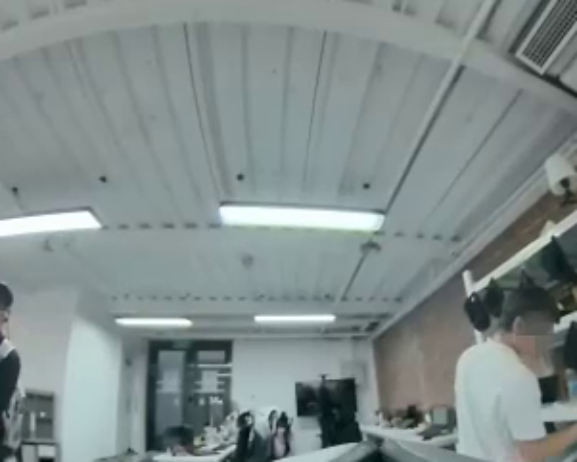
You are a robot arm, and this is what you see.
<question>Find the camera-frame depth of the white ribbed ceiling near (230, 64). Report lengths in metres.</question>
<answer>By my estimate, the white ribbed ceiling near (230, 64) is 1.65 m from the camera.</answer>
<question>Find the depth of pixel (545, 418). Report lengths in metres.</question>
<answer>By my estimate, pixel (545, 418) is 0.81 m from the camera.</answer>
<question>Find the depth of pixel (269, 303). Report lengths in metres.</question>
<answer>By my estimate, pixel (269, 303) is 4.53 m from the camera.</answer>
